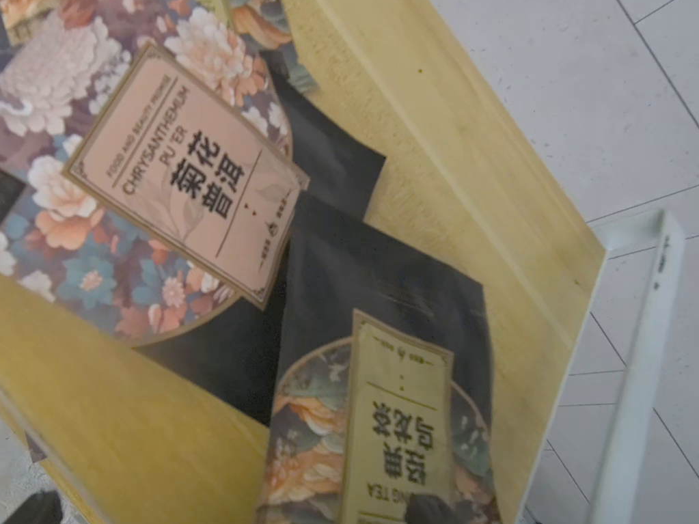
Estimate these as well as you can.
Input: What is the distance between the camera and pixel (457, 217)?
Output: The camera is 17.0 cm from pixel (457, 217).
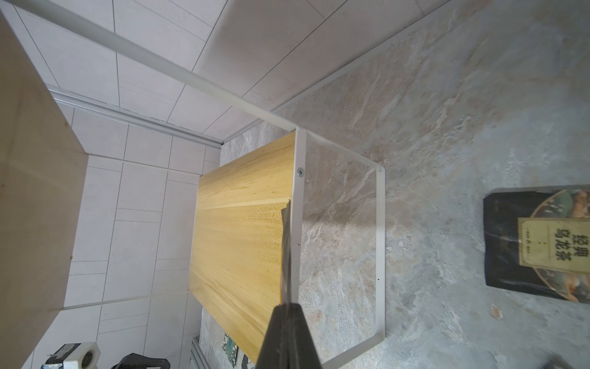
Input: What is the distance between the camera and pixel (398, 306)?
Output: The camera is 25.0 cm from pixel (398, 306).
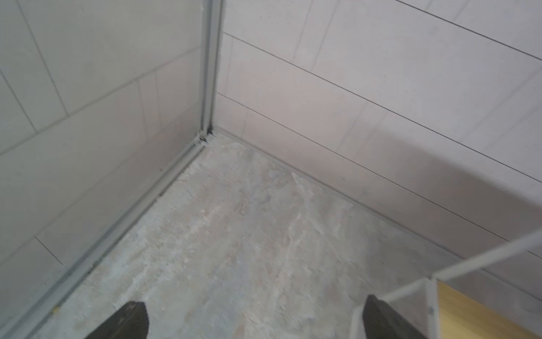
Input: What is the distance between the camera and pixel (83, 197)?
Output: The camera is 32.7 cm from pixel (83, 197).
